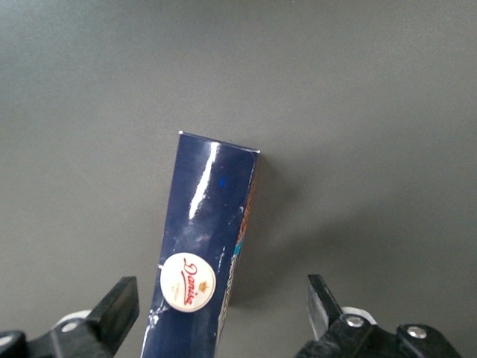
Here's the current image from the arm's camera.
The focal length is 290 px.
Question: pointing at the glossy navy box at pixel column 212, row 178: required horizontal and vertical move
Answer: 0.1 inches to the left / 2.3 inches up

